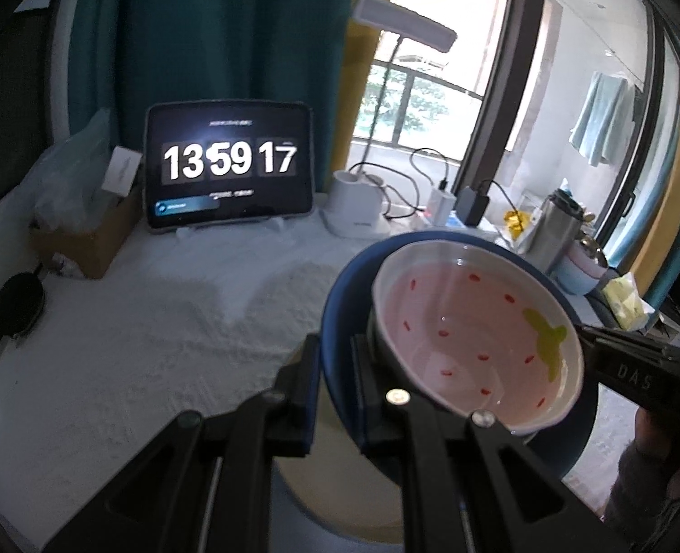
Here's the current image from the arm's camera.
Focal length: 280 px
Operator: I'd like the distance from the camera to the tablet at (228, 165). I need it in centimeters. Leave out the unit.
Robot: 33.7
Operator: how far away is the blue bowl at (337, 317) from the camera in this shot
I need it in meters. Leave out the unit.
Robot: 0.123
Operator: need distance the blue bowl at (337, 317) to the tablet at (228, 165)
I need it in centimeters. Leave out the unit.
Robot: 31.1
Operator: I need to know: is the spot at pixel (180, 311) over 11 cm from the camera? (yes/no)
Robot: Yes
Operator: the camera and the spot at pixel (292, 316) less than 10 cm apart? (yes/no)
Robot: No
